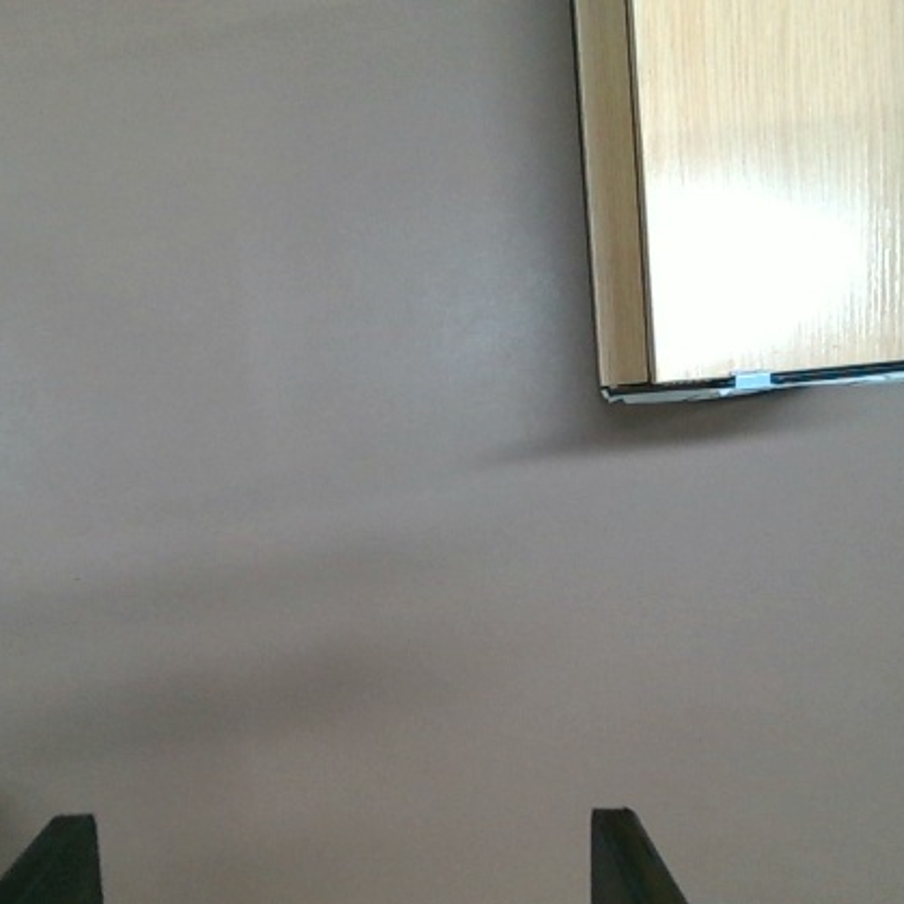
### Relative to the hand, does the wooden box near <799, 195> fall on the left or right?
right

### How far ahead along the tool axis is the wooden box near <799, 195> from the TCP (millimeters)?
about 321 millimeters

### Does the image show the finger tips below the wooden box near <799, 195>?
yes

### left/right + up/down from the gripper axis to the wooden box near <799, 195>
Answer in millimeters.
right 221 millimeters / up 190 millimeters

